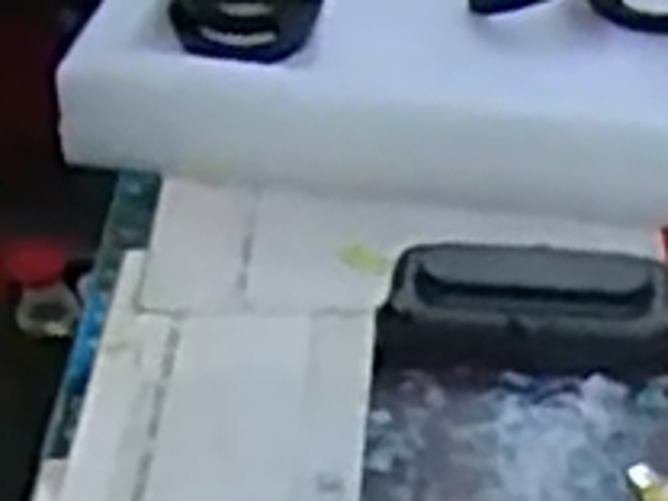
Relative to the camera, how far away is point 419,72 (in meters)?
0.842

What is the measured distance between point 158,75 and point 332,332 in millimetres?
136

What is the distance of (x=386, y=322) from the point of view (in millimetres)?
703

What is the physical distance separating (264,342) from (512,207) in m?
0.129

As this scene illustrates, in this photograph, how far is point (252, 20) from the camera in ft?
2.794

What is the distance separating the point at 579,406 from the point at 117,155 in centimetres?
22.5

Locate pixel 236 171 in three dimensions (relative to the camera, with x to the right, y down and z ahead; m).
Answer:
(-0.038, -0.031, 0.787)

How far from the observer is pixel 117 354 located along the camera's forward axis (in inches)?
27.82

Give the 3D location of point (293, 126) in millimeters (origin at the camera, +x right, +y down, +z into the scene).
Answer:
(-16, -49, 779)

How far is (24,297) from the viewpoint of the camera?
62.36 inches

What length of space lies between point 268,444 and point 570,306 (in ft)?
0.397

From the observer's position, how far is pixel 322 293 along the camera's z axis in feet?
2.407

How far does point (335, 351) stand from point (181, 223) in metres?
0.106

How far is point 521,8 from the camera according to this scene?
0.853 meters

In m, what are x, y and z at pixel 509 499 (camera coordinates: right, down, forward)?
(0.057, 0.082, 0.643)

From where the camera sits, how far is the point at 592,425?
0.670 meters

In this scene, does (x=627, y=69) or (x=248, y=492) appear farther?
(x=627, y=69)

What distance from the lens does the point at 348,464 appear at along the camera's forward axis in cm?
64.5

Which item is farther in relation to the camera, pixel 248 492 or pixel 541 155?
pixel 541 155

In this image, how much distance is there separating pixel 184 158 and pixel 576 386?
0.198 metres
